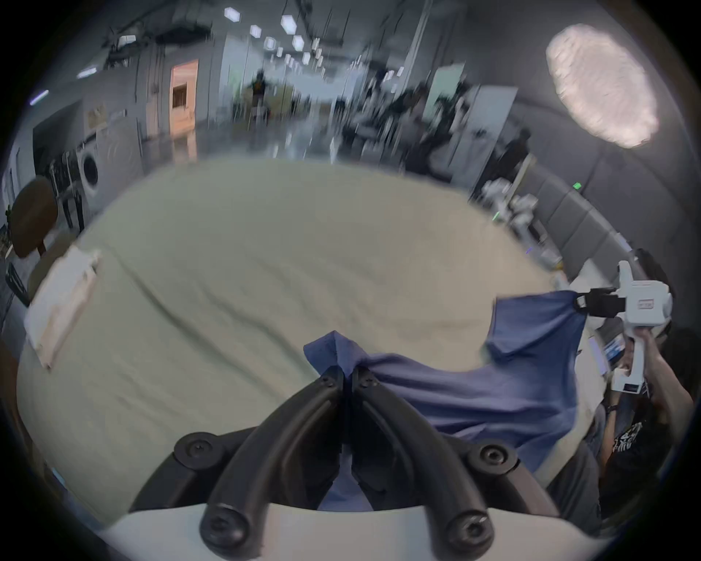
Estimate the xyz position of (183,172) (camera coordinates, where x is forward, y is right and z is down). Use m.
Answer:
(0.528, -0.617, -0.400)

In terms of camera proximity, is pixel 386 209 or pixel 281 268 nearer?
pixel 281 268

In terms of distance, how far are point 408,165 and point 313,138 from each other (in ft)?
7.485

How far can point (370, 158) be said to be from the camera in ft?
9.723

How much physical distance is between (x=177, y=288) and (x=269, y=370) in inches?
7.81

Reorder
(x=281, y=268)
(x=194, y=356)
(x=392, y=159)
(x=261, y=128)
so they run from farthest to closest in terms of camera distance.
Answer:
1. (x=261, y=128)
2. (x=392, y=159)
3. (x=281, y=268)
4. (x=194, y=356)

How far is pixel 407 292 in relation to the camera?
0.353 m

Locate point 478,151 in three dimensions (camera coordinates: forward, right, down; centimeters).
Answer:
(215.9, 178.6, -181.0)

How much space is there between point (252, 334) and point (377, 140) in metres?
3.933

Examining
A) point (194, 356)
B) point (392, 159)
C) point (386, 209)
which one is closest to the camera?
point (194, 356)

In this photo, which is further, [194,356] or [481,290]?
[481,290]

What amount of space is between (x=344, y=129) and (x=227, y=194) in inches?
144.32

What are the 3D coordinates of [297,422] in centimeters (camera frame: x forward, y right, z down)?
(6.1, -1.9, 5.0)

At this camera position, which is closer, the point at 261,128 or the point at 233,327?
the point at 233,327

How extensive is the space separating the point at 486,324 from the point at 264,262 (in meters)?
0.427

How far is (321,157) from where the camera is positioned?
2.559 metres

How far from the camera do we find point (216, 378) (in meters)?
0.190

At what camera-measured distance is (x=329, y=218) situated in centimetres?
45.8

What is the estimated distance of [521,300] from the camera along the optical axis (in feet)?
1.298

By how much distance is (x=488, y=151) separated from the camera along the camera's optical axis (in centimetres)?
195.8

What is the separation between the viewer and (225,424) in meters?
0.160

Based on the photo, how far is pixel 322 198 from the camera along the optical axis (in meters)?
0.523

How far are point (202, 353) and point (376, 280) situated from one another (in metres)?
0.287
